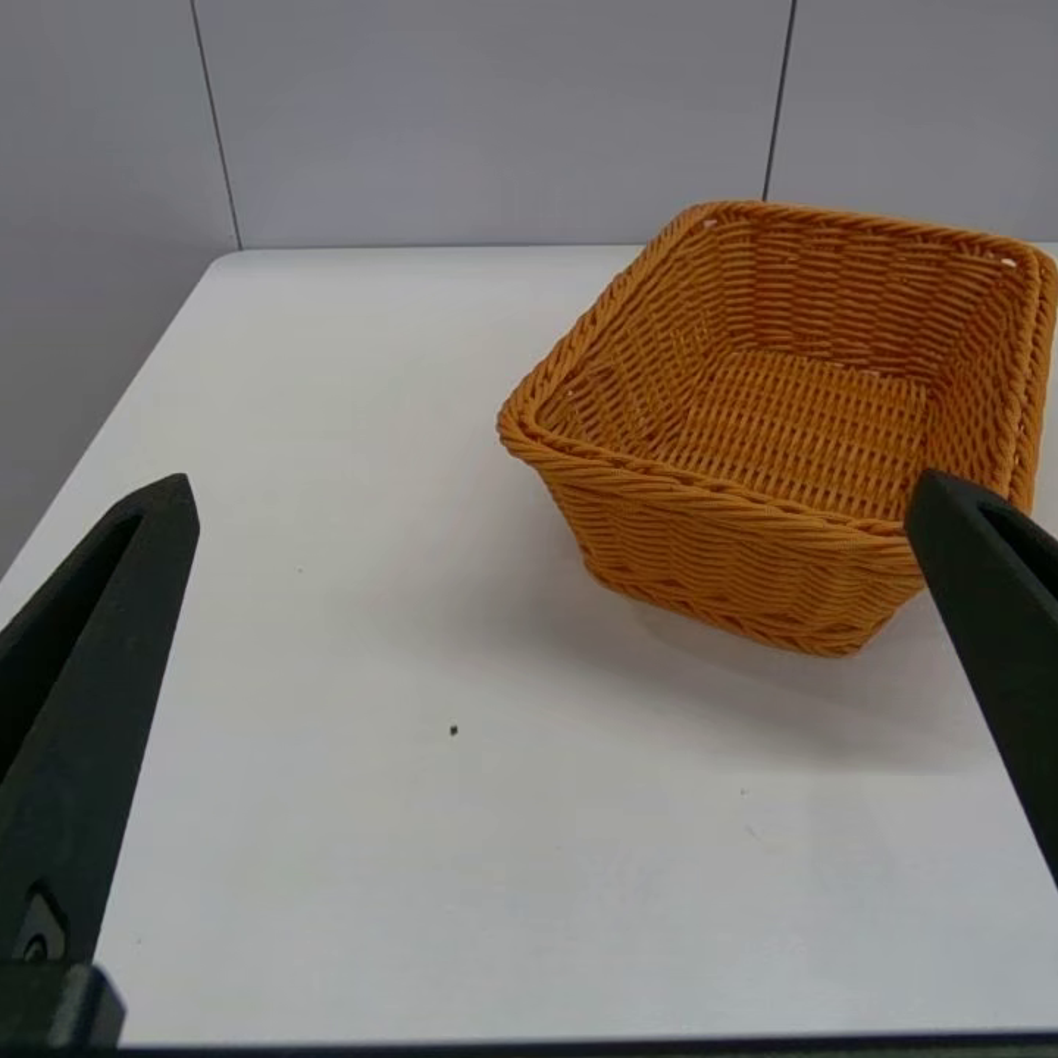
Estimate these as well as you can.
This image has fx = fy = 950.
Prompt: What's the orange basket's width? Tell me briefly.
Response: Probably around 7.8 inches.

